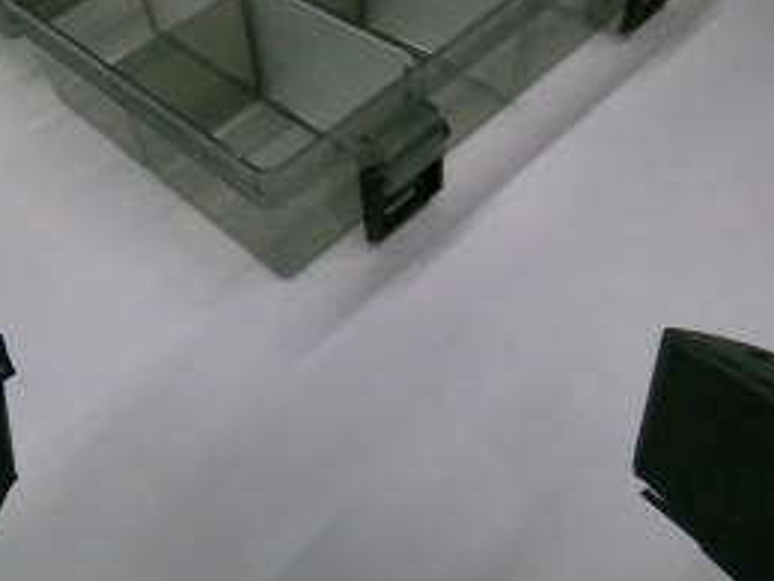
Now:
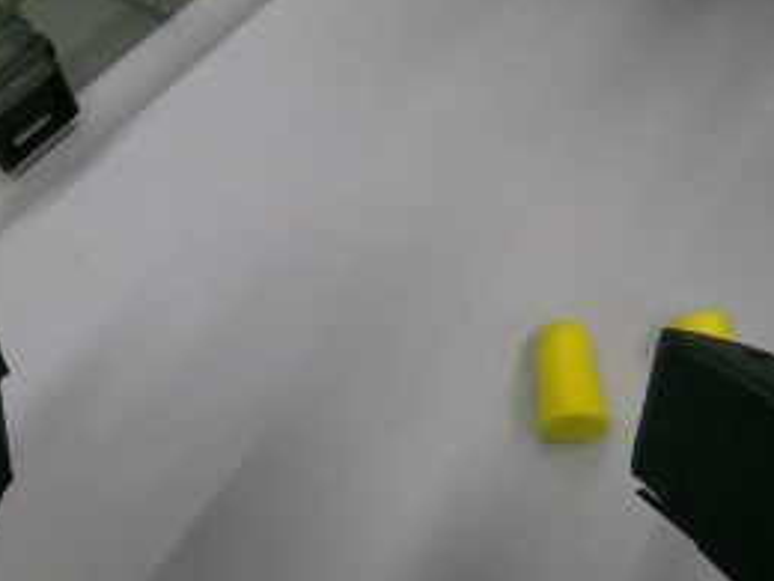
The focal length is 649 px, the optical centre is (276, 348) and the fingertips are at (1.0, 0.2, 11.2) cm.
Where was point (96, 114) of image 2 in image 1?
[452, 191]
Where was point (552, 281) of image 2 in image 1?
out of view
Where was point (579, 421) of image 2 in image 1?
out of view
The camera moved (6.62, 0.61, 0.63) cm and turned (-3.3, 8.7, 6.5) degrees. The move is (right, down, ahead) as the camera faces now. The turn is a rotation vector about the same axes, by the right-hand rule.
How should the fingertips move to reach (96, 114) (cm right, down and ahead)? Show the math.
Same point in image 1: (452, 191)
Lens distortion: small
With the camera's turn undone = (452, 191) rotated by (3.3, -8.7, -6.5) degrees = (331, 142)
Shift in x = 331 - 96 = 235 px
Pixels from centre = 331 - 276 = 55 px
Depth = (focal length * move right - pixels from centre * move ahead) / shift = (649 * 6.62 - 55 * 0.63) / 235 = (4296.38 - 34.65) / 235 = 4261.73 / 235 = 18.1 cm
Right of the camera = (x - centre x) * depth / focal length = (96 - 276) * 18.1 / 649 = -5.0 cm
Down from the camera = (y - centre y) * depth / focal length = (114 - 348) * 18.1 / 649 = -6.5 cm
From the fingertips = (right, down, depth) - fingertips = (-5.0, -6.5, 18.1) - (1.0, 0.2, 11.2) = (-6.0, -6.7, 6.9) cm
Would the fingertips close on that exact spot? no
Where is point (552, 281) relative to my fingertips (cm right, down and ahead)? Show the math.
Same point in image 1: out of view, so can't triangulate
Depth by eye: about 14.8 cm
Right of the camera = (x - centre x) * depth / focal length = (552 - 276) * 14.8 / 649 = 6.3 cm
Down from the camera = (y - centre y) * depth / focal length = (281 - 348) * 14.8 / 649 = -1.5 cm
From the fingertips = (right, down, depth) - fingertips = (6.3, -1.5, 14.8) - (1.0, 0.2, 11.2) = (5.3, -1.7, 3.6) cm
Would the fingertips close on that exact spot? no
